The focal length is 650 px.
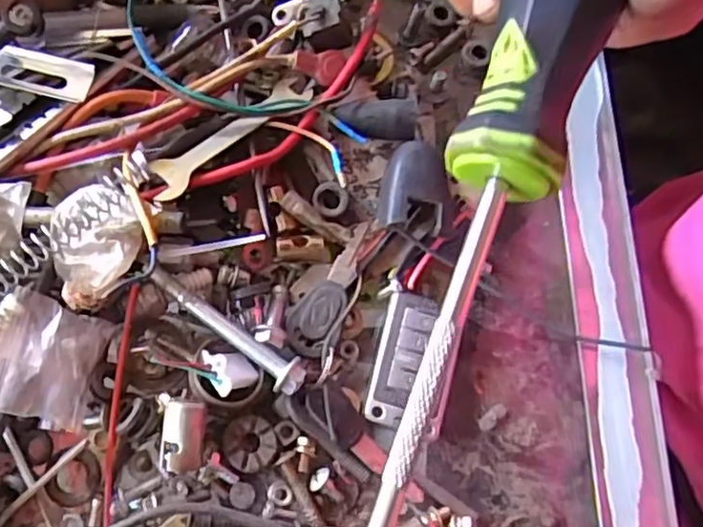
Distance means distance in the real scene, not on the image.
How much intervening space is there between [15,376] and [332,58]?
0.660ft

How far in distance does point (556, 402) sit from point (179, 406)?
162 millimetres

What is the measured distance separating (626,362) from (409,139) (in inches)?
5.41

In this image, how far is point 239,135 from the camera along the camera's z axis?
287mm

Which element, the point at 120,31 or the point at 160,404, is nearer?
the point at 160,404

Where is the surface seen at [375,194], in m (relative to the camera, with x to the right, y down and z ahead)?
(0.010, -0.033, 0.311)

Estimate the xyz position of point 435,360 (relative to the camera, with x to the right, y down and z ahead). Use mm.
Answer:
(19, 23, 162)

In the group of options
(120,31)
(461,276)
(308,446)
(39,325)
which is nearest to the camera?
(461,276)

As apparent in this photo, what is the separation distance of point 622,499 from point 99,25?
31.7 cm

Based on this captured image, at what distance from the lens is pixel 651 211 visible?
44.8cm

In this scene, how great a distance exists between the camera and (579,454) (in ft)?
0.970

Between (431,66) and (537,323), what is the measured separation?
140mm

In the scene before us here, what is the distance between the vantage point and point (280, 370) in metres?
0.258

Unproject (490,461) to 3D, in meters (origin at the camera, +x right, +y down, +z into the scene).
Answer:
(0.055, 0.082, 0.288)

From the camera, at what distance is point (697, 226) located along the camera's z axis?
329mm

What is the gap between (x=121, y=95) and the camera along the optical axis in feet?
0.918

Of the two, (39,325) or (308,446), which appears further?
(308,446)

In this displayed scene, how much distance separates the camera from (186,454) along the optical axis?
0.800 feet

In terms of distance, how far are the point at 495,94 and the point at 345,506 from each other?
0.176 meters

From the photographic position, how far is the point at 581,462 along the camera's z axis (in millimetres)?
295

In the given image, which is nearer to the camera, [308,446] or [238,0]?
[308,446]

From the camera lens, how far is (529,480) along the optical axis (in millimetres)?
288

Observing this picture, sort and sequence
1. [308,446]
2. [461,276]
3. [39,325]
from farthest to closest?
[308,446] → [39,325] → [461,276]
